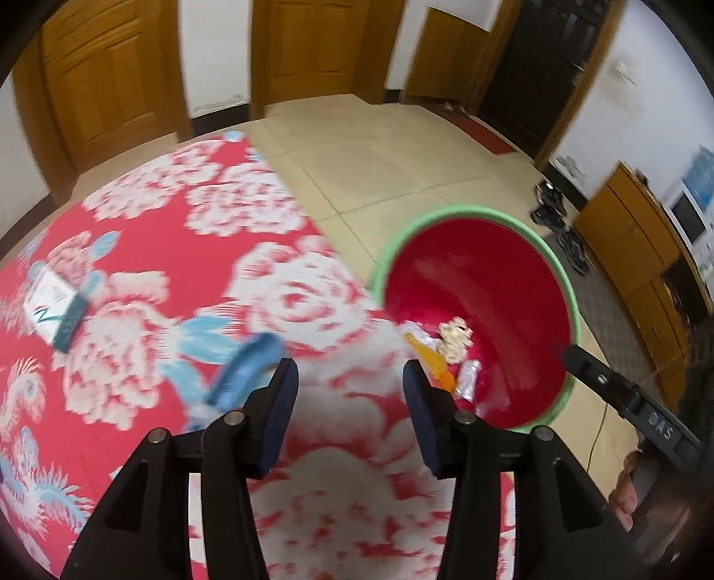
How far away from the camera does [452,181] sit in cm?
125.6

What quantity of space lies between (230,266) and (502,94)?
2681 millimetres

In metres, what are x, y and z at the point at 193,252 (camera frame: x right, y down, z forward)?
(-0.122, -0.033, 0.182)

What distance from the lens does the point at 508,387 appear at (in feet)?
1.105

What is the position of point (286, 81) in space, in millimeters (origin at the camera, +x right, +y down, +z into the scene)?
(-447, -1424, 1377)

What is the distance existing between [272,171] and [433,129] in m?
1.803

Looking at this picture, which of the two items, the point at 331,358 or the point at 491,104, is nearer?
the point at 331,358

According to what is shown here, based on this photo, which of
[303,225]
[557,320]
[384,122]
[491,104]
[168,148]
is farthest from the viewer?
[491,104]

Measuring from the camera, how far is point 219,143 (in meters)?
0.262

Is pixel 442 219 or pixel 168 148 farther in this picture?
pixel 168 148

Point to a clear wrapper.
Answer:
[469, 379]

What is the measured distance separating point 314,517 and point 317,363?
9.1cm

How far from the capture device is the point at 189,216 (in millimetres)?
198

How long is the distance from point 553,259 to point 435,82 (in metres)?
2.229

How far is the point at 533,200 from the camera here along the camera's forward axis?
53.69 inches

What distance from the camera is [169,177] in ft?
0.732

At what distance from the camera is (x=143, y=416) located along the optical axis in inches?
4.65

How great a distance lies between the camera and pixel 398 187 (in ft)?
3.758
